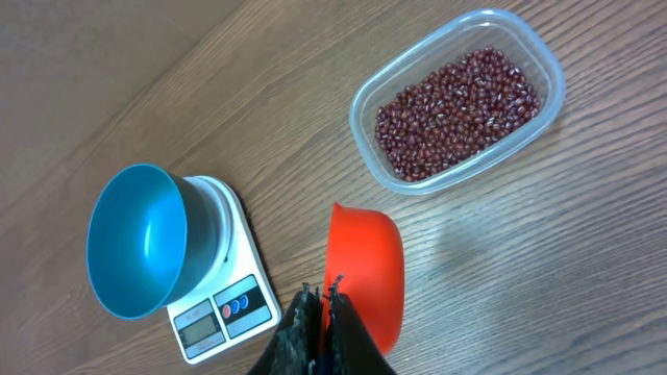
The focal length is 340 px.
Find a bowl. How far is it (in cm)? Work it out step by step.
Location: (487, 26)
Opposite edges: (416, 44), (496, 164)
Apparent size = sqrt((496 - 416)**2 + (164 - 44)**2) = 144 px
Real size ~ 12.0 cm
Depth = focal length * real size / apparent size = 340 * 12.0 / 144 = 28.3 cm
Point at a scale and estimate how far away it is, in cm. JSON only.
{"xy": [227, 310], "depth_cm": 39.9}
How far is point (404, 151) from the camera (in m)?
0.307
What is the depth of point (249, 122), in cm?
45.4
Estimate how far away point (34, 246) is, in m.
0.648
